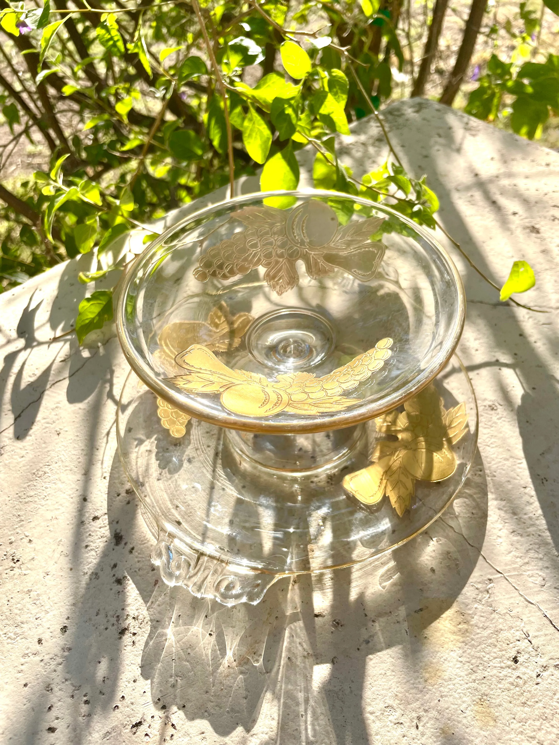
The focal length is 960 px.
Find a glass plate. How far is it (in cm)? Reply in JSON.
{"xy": [272, 495], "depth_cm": 54.3}
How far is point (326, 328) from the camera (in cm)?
58.9
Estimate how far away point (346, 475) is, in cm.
54.8
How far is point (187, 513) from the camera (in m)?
0.531
